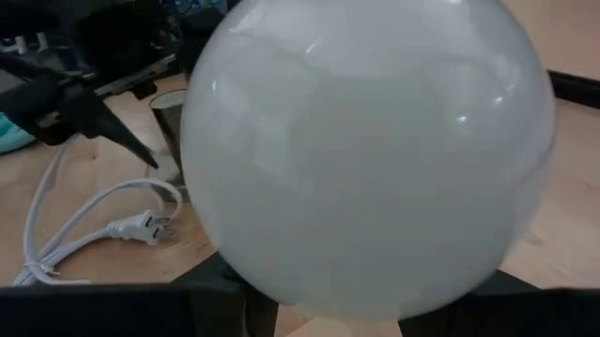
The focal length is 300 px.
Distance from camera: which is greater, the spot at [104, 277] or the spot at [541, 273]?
The spot at [104, 277].
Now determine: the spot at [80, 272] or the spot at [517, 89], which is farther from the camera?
The spot at [80, 272].
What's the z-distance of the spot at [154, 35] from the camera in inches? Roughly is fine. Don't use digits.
Ten inches.
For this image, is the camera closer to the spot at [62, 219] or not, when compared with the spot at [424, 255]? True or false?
False.
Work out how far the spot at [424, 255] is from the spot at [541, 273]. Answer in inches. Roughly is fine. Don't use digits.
Seven inches.
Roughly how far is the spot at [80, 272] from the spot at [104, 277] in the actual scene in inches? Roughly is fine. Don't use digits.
One inch.
